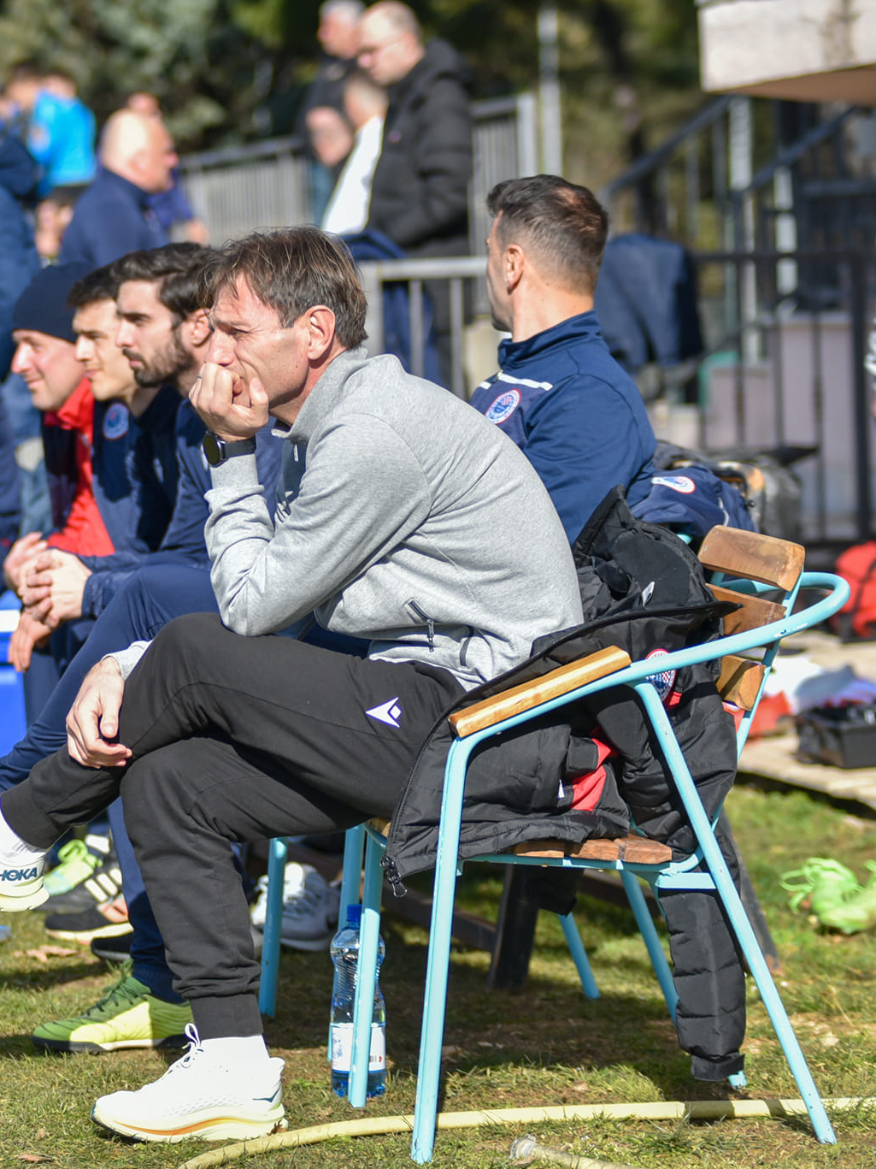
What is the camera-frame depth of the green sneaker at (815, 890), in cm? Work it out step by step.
Edges: (788, 905), (850, 870)
Physical size across the line of sight ~ 19.0 cm
Size in pixels = sqrt((850 - 788)**2 + (905 - 870)**2) = 71 px
Focal length ~ 3350 px
Distance = focal length * physical size / size in pixels = 3350 * 19.0 / 71 = 896.5 cm
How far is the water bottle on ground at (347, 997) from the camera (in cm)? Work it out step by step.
Edges: (348, 905), (347, 1095)
Physical size across the line of sight ~ 38.1 cm
Size in pixels = sqrt((348 - 347)**2 + (1095 - 905)**2) = 190 px
Distance = focal length * physical size / size in pixels = 3350 * 38.1 / 190 = 671.8 cm
